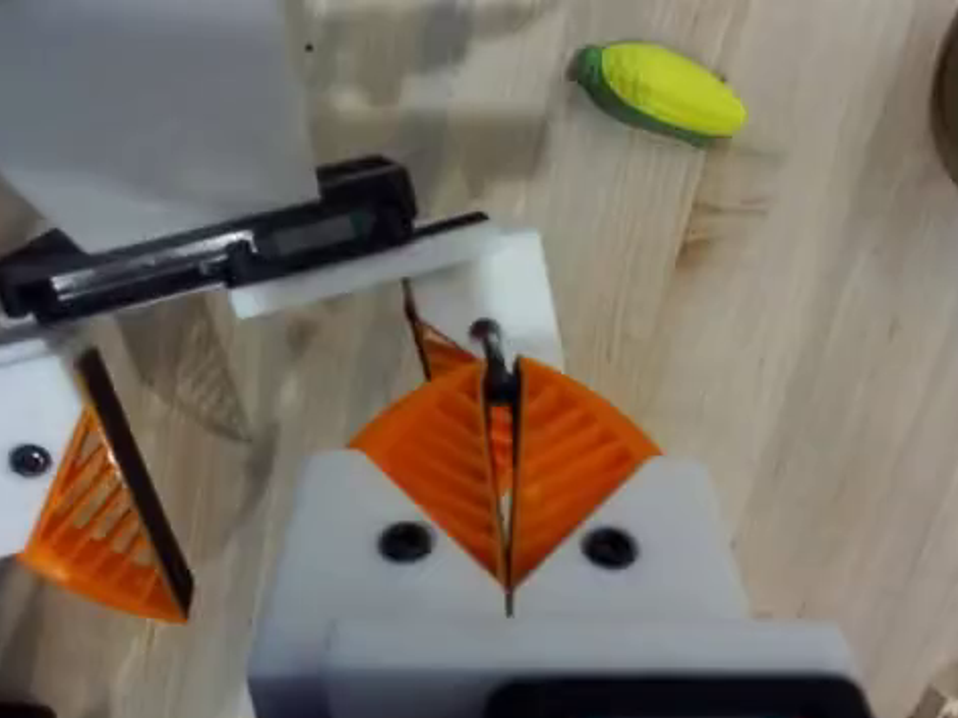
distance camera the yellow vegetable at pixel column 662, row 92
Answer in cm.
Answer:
The camera is 35.2 centimeters from the yellow vegetable at pixel column 662, row 92.
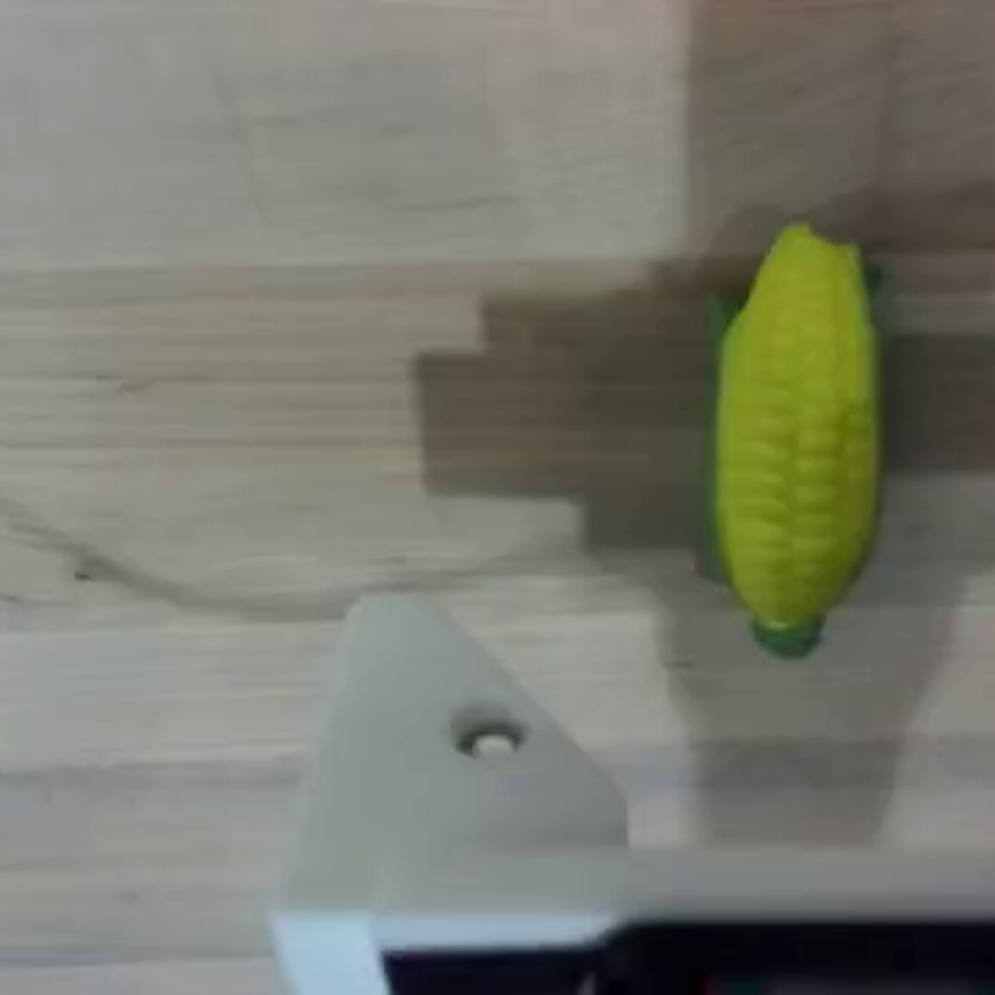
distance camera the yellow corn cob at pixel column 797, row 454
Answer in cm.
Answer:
The camera is 19.6 centimeters from the yellow corn cob at pixel column 797, row 454.
